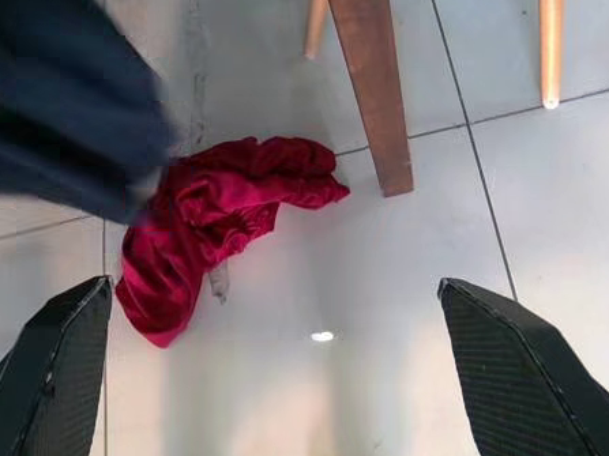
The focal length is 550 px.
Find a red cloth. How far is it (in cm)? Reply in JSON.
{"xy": [217, 200], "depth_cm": 77.1}
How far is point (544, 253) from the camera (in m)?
0.670
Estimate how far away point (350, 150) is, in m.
0.812
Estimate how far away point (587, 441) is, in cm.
6.8
